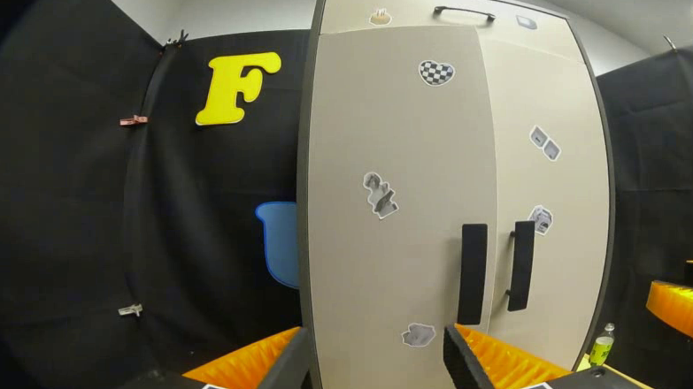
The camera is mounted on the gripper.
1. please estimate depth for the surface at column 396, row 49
41.8 centimeters.
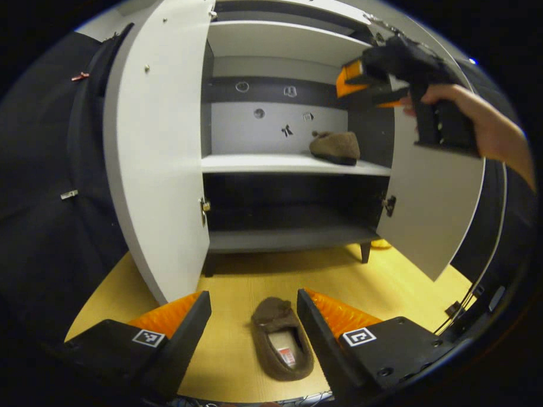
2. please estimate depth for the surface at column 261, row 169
37.3 centimeters.
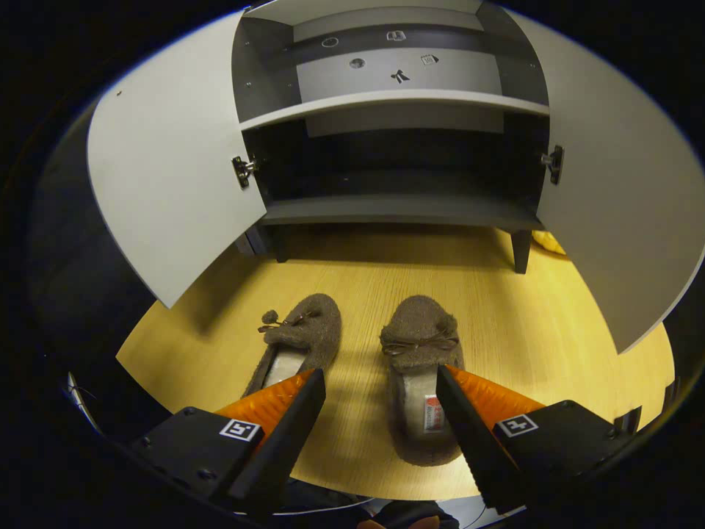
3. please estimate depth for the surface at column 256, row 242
50.3 centimeters.
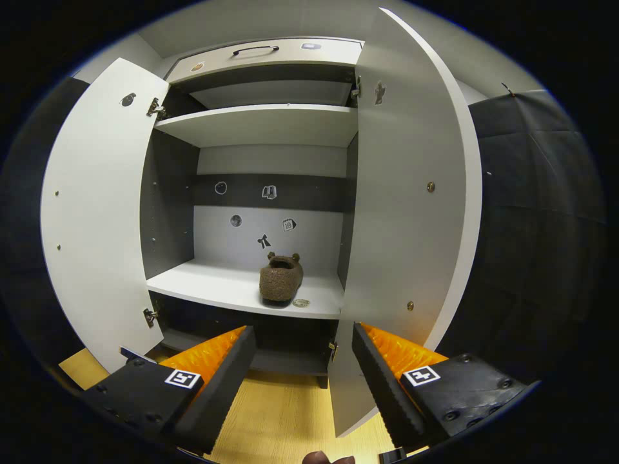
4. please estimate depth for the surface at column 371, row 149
26.7 centimeters.
